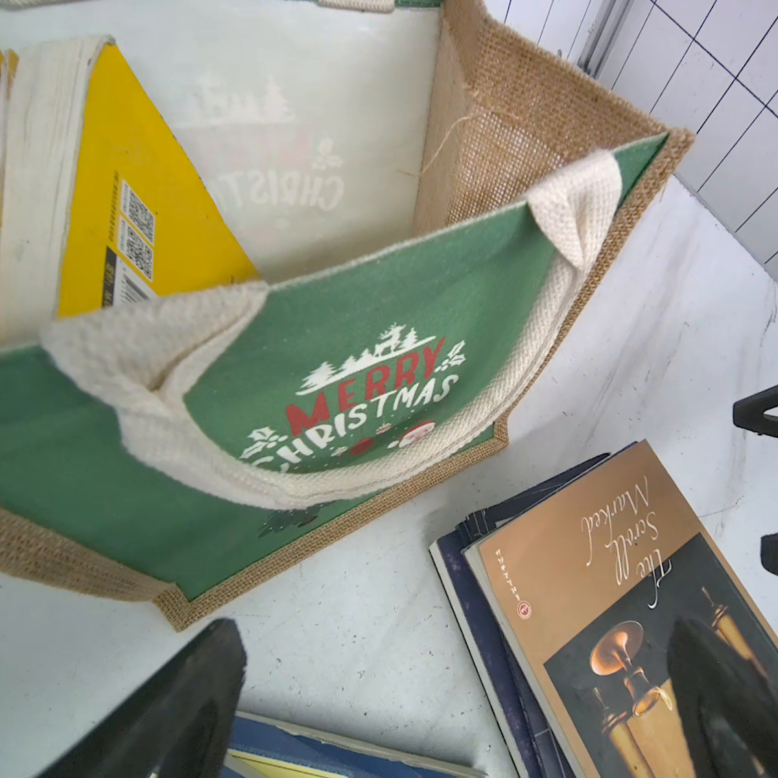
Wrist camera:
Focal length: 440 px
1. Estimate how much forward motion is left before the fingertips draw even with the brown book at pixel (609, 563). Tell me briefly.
Still 122 mm.
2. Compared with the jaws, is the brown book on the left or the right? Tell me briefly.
The brown book? right.
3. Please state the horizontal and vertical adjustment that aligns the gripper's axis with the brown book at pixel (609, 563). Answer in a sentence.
It's 93 mm to the right and 110 mm down.
